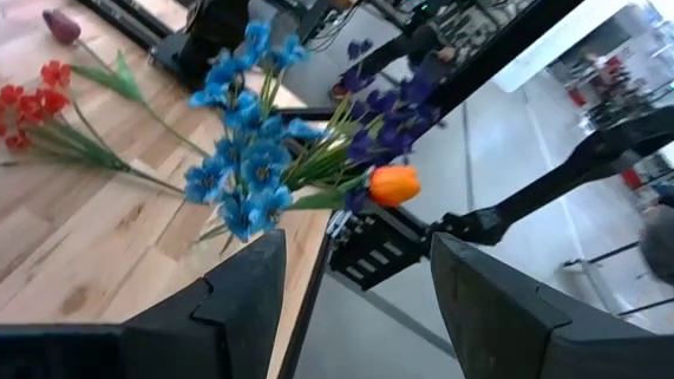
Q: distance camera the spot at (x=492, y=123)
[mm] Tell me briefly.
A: Depth: 4815 millimeters.
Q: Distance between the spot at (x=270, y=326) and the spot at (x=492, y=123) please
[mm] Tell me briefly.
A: Looks like 5190 millimeters.
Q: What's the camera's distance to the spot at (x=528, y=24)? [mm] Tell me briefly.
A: 496 millimeters, roughly.
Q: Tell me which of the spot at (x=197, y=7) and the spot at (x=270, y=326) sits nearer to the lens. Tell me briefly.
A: The spot at (x=270, y=326) is closest.
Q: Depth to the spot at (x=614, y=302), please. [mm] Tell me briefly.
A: 3590 millimeters, roughly.
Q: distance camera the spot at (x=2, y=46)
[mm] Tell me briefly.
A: 494 millimeters.
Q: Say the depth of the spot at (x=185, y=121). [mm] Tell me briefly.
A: That's 622 millimeters.
